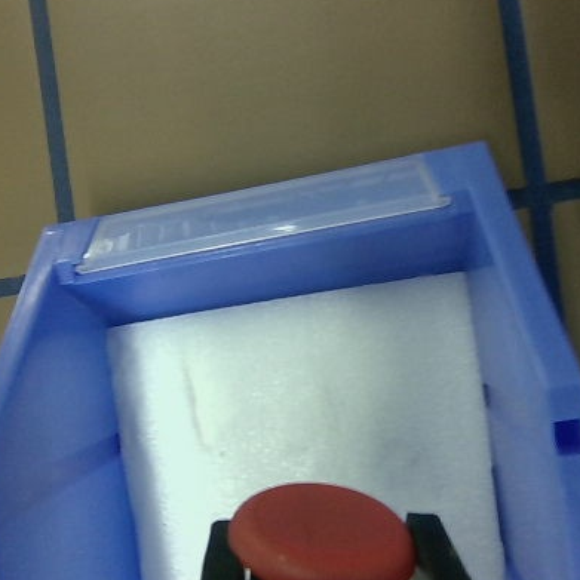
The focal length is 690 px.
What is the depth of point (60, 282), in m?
0.303
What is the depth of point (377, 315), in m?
0.319
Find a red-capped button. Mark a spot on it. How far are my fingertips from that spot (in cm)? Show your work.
Where the fingertips would meet: pixel (322, 558), depth ≈ 16.0 cm
Red-capped button: pixel (327, 546), depth ≈ 13.6 cm
Ahead = object depth - fingertip depth = 13.6 - 16.0 = -2.4 cm
Right of the fingertips ≈ -0.1 cm
Down from the fingertips ≈ -1.1 cm
Total distance = sqrt(ahead^2 + right^2 + down^2) = sqrt((-2.4)^2 + (-0.1)^2 + (-1.1)^2) = 2.6 cm
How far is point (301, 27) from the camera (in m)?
0.352
